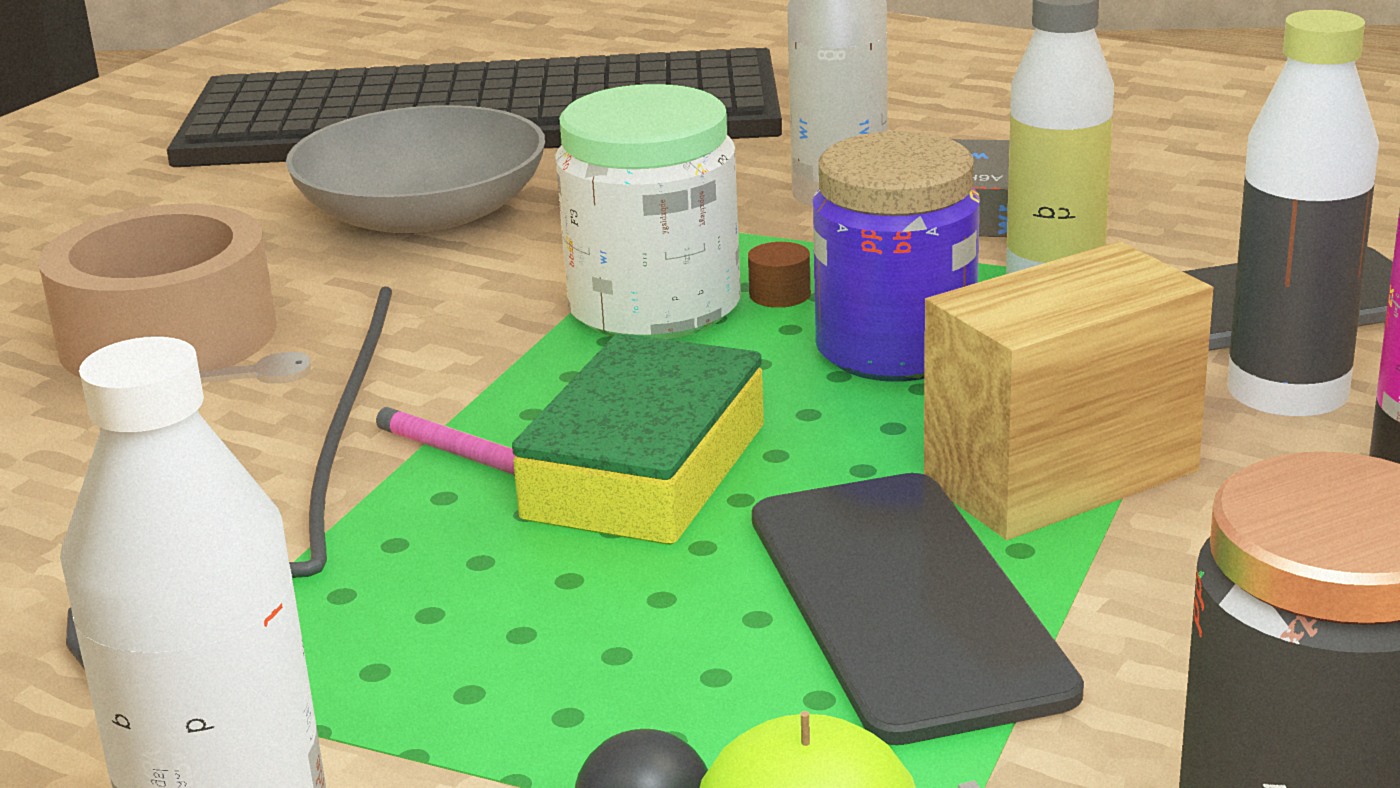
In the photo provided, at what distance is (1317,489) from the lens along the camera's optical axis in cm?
52.6

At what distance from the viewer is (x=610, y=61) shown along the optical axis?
4.122ft

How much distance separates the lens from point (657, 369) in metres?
0.83

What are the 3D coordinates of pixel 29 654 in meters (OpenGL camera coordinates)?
(-0.244, -0.095, -0.728)

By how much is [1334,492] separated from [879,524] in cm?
25.9

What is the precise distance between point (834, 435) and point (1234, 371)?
6.87 inches

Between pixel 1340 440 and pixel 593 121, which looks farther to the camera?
pixel 593 121

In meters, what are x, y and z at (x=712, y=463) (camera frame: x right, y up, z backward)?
(0.005, -0.028, -0.798)

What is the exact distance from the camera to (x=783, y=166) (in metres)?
1.13

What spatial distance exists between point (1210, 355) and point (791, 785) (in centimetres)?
42.3

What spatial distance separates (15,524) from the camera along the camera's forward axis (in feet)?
2.66

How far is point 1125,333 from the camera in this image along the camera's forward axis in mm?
753

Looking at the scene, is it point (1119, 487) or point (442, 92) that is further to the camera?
point (442, 92)

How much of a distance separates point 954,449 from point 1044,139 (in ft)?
0.70

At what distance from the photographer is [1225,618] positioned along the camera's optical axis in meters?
0.51

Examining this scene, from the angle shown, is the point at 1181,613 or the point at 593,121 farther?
the point at 593,121

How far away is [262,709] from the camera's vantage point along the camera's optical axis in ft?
1.83

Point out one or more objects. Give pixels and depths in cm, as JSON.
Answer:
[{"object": "sponge", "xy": [639, 438], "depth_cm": 77.6}]
